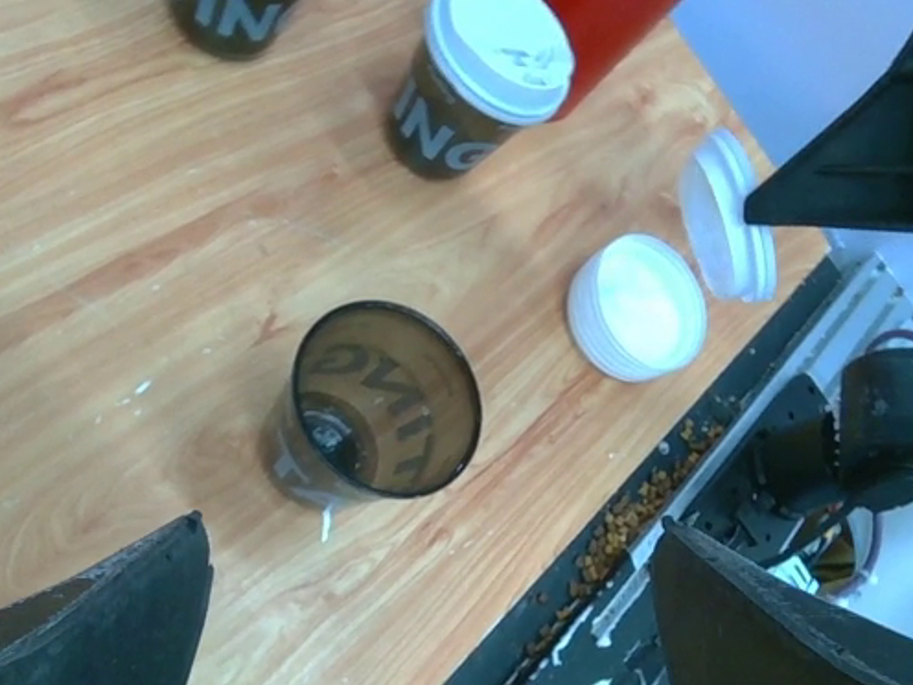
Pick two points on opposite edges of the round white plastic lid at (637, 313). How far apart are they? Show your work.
Real span ≈ 8.8 cm
Opposite edges: (605, 249), (667, 373)
Span in the image = √((667 - 605)² + (373 - 249)²) = 139 px
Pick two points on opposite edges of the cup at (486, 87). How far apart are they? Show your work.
Real span ≈ 8.3 cm
Opposite edges: (413, 60), (554, 113)
Span in the image = √((554 - 413)² + (113 - 60)²) = 151 px
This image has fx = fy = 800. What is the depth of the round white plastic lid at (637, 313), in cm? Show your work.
Distance = focal length · real span / span in the image = 800 · 8.8 / 139 = 50.6 cm
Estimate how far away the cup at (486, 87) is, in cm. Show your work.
Distance = focal length · real span / span in the image = 800 · 8.3 / 151 = 44.0 cm
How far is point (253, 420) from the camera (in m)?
0.41
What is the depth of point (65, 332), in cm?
37.4
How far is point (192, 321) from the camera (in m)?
0.41
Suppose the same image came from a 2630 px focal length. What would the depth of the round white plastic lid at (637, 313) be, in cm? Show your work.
Distance = focal length · real span / span in the image = 2630 · 8.8 / 139 = 166.5 cm
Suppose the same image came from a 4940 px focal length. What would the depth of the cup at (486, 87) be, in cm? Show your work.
Distance = focal length · real span / span in the image = 4940 · 8.3 / 151 = 271.5 cm
